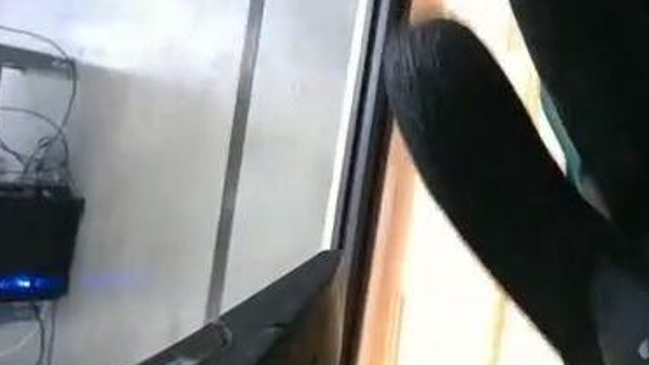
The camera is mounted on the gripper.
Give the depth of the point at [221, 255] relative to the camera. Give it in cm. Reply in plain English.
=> The distance from the camera to the point at [221, 255] is 191.9 centimetres.
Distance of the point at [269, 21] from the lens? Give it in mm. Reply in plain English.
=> The point at [269, 21] lies at roughly 1872 millimetres from the camera.
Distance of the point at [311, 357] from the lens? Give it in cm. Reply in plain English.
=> Seen from the camera, the point at [311, 357] lies at a depth of 8.3 centimetres.
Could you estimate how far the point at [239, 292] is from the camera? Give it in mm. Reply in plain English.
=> The range from the camera to the point at [239, 292] is 1835 millimetres.
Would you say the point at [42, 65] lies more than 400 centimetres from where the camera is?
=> No
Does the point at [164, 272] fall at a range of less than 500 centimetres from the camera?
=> Yes
